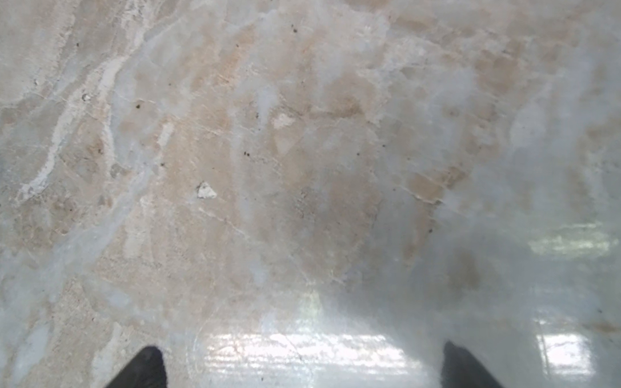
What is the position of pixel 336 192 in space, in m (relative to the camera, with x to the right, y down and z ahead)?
(0.009, -0.001, 0.141)

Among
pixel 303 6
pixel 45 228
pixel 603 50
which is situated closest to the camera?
pixel 603 50

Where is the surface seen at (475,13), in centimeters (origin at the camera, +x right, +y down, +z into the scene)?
(5.3, -5.5, 11.9)

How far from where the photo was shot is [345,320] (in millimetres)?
145

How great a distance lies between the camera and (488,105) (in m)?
0.12

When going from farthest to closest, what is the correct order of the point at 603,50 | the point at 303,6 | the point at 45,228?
1. the point at 45,228
2. the point at 303,6
3. the point at 603,50

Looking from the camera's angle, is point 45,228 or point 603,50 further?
point 45,228

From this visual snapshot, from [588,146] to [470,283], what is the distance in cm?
5.3

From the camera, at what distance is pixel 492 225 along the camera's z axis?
125mm

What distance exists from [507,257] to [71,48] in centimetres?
19.9

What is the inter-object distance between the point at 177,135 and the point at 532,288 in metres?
0.14

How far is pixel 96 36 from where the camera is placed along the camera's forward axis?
0.551ft

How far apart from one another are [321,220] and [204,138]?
2.28 inches

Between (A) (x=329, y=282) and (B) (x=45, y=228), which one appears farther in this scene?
(B) (x=45, y=228)

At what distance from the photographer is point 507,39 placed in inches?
4.62

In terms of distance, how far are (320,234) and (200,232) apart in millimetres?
52

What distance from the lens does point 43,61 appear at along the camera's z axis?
0.18 metres

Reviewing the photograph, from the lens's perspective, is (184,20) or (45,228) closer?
(184,20)

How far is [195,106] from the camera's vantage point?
0.510ft

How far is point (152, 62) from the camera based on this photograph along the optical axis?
160 mm

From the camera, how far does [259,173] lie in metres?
0.15

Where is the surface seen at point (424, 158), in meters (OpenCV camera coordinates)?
(0.038, -0.012, 0.130)

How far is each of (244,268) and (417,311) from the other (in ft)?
0.22
